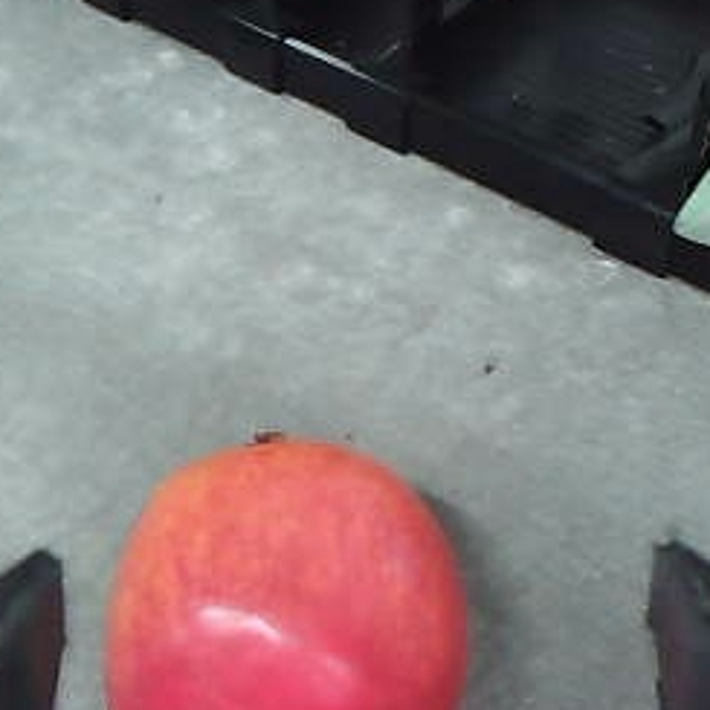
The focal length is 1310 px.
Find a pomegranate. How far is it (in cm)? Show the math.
Pixel: (285, 607)
Edges: (108, 634), (465, 634)
Apparent size = 465 - 108 = 357 px
Actual size ≈ 7.2 cm
Distance = focal length × actual size / apparent size = 1310 × 7.2 / 357 = 26.4 cm
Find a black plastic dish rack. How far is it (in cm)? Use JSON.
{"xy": [554, 50], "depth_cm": 42.7}
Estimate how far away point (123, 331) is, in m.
0.38
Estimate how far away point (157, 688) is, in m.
0.25
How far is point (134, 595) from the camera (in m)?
0.26
